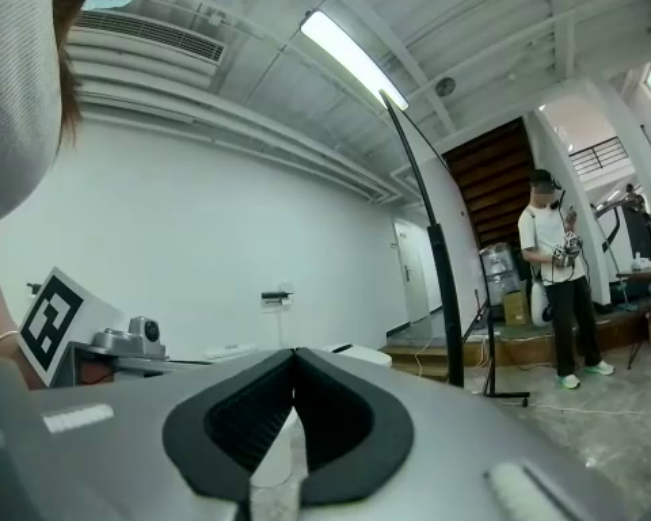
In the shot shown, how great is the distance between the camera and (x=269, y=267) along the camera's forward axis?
1.73 m

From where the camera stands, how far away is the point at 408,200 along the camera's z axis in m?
3.79

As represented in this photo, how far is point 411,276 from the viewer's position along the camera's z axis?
12.216 feet

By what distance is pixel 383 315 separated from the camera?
2781 mm

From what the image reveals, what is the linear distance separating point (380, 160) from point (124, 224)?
302.6 centimetres

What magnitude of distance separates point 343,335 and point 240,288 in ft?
4.03

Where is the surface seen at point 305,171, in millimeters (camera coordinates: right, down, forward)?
(-226, -1097, 2391)

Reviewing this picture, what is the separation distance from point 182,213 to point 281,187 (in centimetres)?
106.5

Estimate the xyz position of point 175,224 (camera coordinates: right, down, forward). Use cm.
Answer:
(-107.6, -25.7, 123.4)

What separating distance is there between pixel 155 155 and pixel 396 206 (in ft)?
13.01

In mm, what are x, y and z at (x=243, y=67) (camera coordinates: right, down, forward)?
(-603, -1549, 1164)

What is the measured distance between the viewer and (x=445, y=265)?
18.73 inches

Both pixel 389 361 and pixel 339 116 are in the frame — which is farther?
pixel 339 116

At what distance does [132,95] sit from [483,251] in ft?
14.24

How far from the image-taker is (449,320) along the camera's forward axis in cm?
45.1

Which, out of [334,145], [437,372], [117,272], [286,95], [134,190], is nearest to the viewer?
[117,272]

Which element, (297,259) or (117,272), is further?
(297,259)

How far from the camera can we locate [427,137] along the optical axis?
2.34 meters

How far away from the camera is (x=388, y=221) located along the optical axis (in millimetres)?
3609

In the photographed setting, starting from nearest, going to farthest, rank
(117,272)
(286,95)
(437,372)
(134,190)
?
(117,272)
(134,190)
(286,95)
(437,372)

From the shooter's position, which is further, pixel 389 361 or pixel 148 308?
pixel 389 361

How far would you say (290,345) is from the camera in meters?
1.68

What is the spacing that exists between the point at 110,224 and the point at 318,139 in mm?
2199
